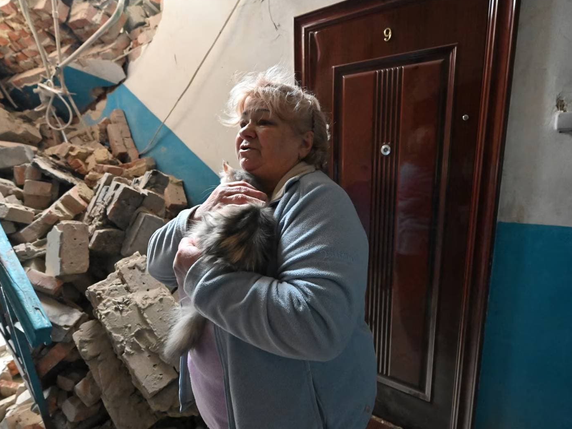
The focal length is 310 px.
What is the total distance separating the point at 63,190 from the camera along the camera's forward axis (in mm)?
2865

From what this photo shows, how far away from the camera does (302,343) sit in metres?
0.64

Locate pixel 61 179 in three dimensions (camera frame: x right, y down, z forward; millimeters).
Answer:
(-1949, -311, 2781)

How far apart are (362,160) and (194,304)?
115 centimetres

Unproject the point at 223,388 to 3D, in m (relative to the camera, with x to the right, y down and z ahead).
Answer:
(-0.17, 0.49, 0.88)

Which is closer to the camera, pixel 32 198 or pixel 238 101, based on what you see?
pixel 238 101

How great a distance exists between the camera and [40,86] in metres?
3.24

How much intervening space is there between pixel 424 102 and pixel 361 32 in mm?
474

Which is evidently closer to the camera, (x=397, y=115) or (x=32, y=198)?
(x=397, y=115)

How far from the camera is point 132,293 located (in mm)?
1817

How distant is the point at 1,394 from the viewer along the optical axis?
281 centimetres

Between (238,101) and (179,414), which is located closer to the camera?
(238,101)

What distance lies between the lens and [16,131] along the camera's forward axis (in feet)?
10.4

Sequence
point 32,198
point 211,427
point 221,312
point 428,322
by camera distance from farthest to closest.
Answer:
1. point 32,198
2. point 428,322
3. point 211,427
4. point 221,312

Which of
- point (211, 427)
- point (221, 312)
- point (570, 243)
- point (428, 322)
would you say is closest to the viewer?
point (221, 312)

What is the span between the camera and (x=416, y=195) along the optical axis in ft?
4.70

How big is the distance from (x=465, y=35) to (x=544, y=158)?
0.59m

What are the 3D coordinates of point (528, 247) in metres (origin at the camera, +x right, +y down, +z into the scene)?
(1.01, 0.14, 1.23)

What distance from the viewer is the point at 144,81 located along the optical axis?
2850 mm

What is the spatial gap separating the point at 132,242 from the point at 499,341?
2267 mm

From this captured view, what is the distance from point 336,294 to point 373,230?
100 centimetres

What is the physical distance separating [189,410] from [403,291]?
120cm

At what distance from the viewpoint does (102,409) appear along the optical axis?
184 centimetres
